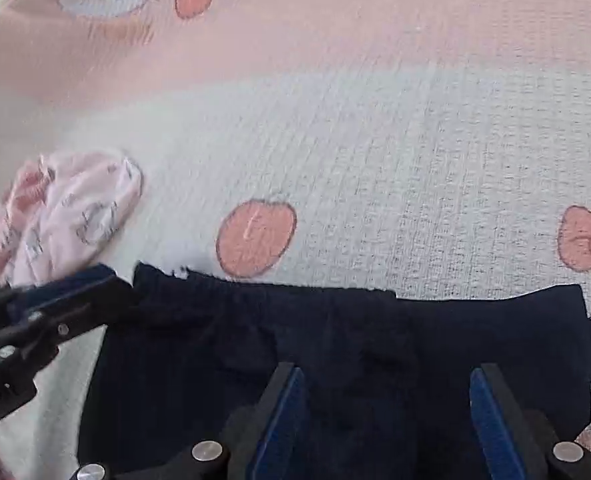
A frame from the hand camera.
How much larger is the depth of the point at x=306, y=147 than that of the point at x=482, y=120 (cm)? Roughly 4.0 cm farther from the camera.
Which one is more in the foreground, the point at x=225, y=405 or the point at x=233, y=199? The point at x=225, y=405, I think.
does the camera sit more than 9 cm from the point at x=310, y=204 yes
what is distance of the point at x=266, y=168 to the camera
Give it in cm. Roughly 22.1 cm from the viewpoint.
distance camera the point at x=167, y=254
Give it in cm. About 22.9 cm.
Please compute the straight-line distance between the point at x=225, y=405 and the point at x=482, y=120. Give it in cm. Just about 17.4 cm.
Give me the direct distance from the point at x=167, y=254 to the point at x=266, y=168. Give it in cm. approx 7.4 cm
